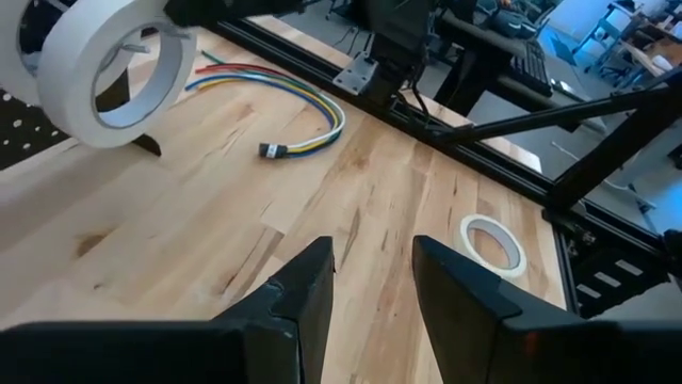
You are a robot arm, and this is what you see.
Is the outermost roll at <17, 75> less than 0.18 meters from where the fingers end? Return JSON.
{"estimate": false}
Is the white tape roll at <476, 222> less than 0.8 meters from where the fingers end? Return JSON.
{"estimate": true}
